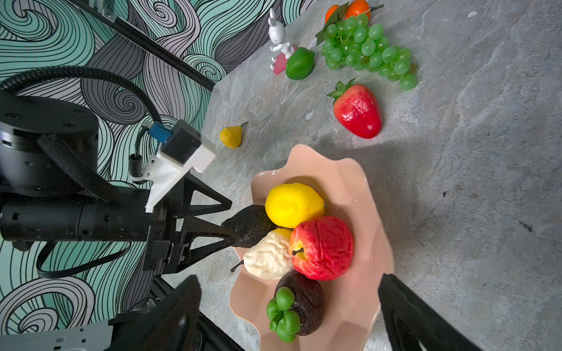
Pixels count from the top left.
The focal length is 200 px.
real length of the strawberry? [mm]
86 millimetres
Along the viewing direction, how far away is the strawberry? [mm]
265 millimetres
